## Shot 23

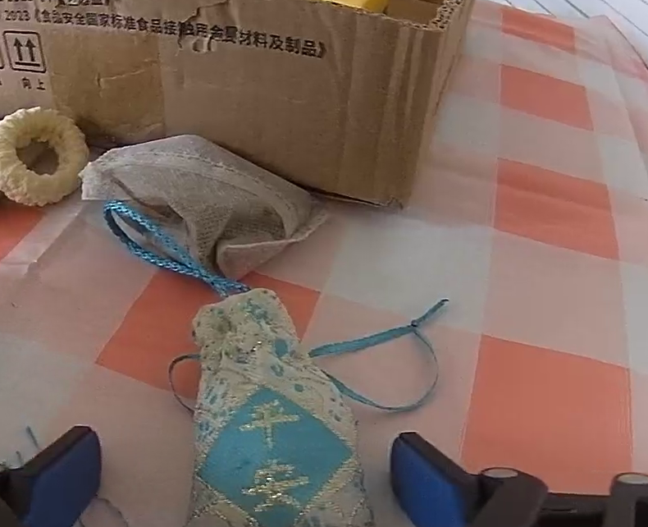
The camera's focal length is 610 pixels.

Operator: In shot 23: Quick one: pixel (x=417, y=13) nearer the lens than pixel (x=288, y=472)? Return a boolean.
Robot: false
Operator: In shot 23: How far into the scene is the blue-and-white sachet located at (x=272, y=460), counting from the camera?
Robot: approx. 5.1 inches
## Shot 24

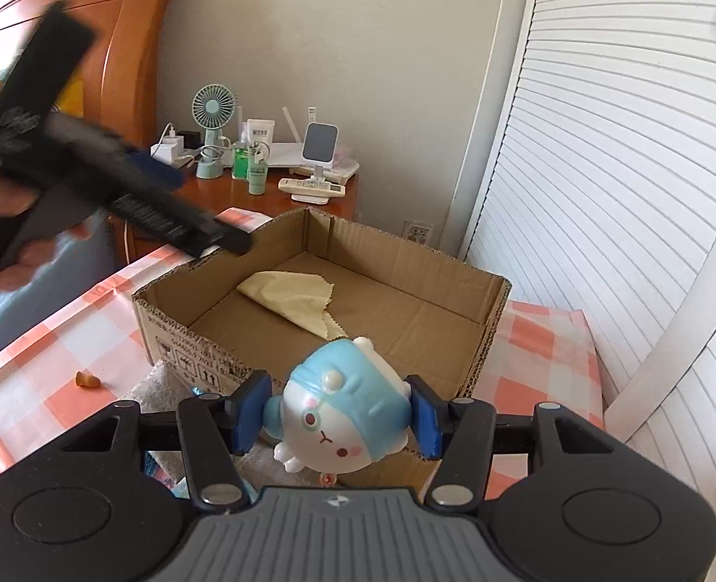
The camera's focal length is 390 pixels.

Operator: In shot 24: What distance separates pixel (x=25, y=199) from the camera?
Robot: approx. 5.4 inches
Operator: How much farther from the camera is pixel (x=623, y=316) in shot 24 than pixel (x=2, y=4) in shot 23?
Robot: 7.6 inches
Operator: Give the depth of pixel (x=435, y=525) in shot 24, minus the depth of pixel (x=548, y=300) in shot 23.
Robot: -6.1 inches
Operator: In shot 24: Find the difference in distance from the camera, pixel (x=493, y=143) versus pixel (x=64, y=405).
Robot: approx. 25.4 inches
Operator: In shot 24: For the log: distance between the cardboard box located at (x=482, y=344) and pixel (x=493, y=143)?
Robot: approx. 30.1 inches
